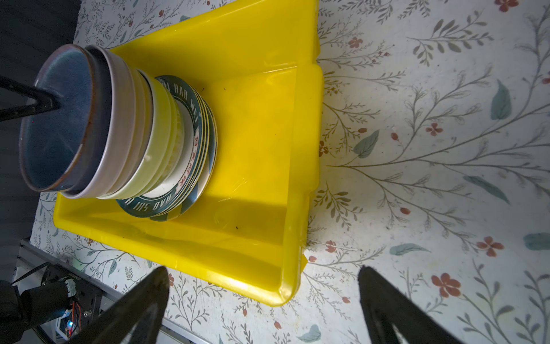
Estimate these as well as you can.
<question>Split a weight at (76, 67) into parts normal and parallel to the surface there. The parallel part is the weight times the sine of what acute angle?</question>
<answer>37 degrees.</answer>
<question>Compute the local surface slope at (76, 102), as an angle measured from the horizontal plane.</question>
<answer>16 degrees.</answer>
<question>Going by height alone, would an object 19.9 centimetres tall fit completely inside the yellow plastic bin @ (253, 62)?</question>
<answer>No.</answer>
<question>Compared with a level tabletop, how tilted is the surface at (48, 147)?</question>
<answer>33 degrees.</answer>
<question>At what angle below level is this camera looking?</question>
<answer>67 degrees.</answer>
